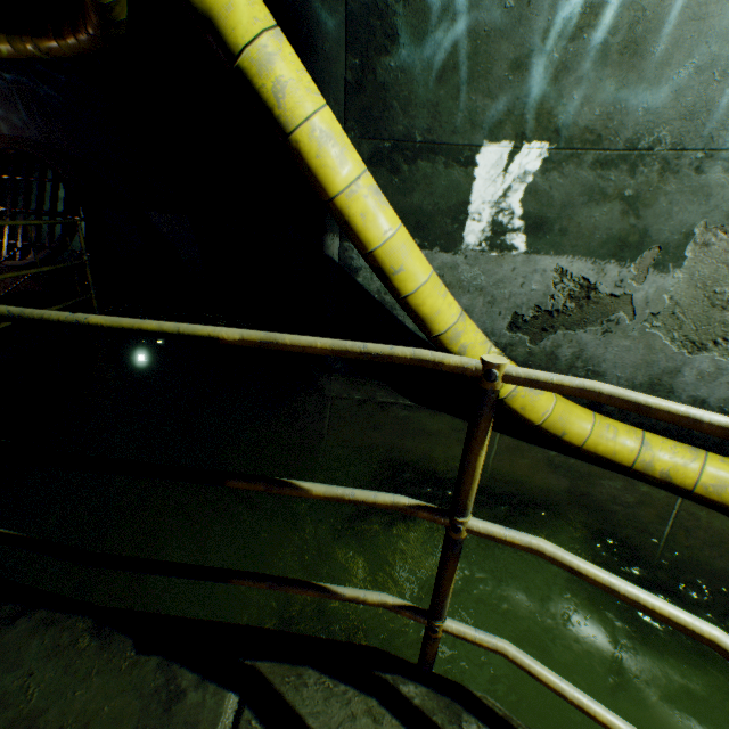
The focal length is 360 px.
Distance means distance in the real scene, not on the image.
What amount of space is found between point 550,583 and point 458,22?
4419 mm

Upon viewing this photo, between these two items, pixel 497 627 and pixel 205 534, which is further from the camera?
pixel 205 534

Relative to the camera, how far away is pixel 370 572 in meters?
2.83

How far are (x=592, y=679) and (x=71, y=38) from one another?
8832 mm

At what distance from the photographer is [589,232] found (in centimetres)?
343

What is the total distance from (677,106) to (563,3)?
116 centimetres

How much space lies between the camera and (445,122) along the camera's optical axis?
332 centimetres

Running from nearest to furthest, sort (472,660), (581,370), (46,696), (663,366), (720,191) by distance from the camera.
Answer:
1. (46,696)
2. (472,660)
3. (720,191)
4. (663,366)
5. (581,370)

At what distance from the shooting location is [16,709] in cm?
118

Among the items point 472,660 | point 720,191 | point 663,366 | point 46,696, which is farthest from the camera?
point 663,366

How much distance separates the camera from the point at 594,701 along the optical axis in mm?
1088

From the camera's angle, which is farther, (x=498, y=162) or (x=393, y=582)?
(x=498, y=162)

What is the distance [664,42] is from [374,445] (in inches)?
159

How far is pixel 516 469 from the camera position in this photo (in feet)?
12.4

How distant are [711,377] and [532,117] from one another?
2.79 metres

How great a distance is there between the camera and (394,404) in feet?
14.4

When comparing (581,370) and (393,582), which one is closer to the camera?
(393,582)

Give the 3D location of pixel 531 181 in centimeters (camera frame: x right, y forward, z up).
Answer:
(157, 342, 172)

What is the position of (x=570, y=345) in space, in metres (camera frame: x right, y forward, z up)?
(2.16, 3.83, 0.20)

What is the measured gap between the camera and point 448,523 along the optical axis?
1106mm

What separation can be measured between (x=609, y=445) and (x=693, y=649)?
154 cm

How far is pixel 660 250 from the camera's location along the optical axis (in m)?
3.23

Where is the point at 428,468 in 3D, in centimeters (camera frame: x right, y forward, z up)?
(67, 379, -109)
